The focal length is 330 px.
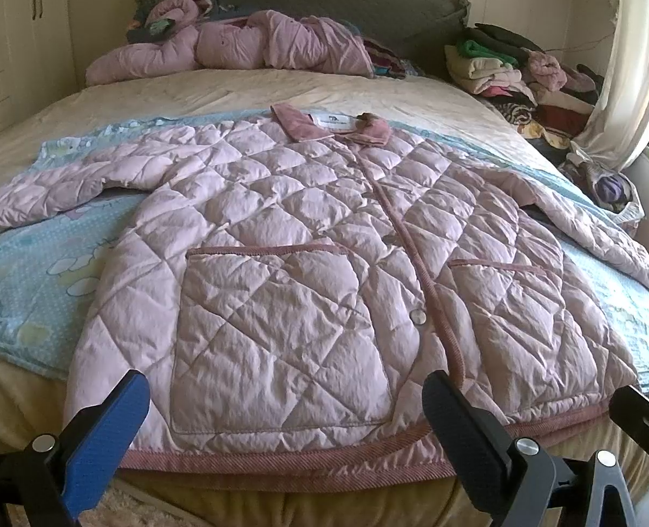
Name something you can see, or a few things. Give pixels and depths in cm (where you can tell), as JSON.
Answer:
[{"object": "bed", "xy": [229, 96], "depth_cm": 87.2}, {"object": "curtain", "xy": [636, 58]}, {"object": "light blue sheet", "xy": [13, 274], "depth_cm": 25.8}]

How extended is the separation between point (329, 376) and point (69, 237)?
1.152 ft

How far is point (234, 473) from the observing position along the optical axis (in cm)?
17.7

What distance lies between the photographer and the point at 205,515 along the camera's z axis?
17.5 centimetres

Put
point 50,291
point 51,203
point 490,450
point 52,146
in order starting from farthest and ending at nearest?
point 52,146, point 51,203, point 50,291, point 490,450

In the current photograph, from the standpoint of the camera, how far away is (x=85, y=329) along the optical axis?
0.207 meters

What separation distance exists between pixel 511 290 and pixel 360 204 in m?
0.197

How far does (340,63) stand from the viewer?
4.159 feet

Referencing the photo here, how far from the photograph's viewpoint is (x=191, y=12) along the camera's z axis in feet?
4.063

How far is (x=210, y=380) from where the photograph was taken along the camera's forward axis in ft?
0.648

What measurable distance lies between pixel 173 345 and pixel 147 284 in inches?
2.41

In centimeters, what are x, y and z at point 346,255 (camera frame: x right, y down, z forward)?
(2.1, -0.7, 30.7)

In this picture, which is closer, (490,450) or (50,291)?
(490,450)

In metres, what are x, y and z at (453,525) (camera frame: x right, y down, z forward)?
(0.111, 0.201, 0.188)

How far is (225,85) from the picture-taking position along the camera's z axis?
1.009 meters

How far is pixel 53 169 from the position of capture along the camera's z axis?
1.361ft

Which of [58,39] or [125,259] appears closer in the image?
[125,259]

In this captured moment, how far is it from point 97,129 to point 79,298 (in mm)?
635
